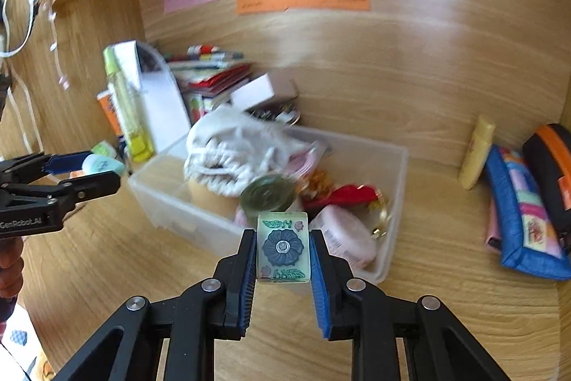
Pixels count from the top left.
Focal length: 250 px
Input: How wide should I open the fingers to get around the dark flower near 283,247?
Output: 18 mm.
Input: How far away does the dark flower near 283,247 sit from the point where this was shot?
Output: 114 mm.
